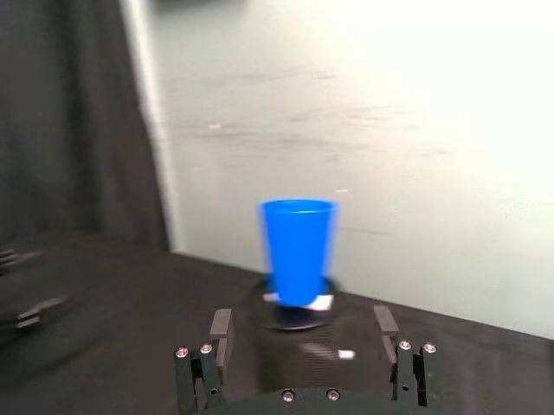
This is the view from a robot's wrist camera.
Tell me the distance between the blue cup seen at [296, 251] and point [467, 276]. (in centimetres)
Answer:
~55.1 centimetres
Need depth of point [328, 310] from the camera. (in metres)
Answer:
Point [328, 310] sits about 0.282 metres away.
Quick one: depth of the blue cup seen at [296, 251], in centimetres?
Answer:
It's roughly 26.4 centimetres from the lens.
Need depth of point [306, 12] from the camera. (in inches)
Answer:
I'd say 25.1 inches.
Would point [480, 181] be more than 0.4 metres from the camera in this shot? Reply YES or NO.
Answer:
YES
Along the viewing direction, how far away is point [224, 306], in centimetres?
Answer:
The depth is 45.9 centimetres.
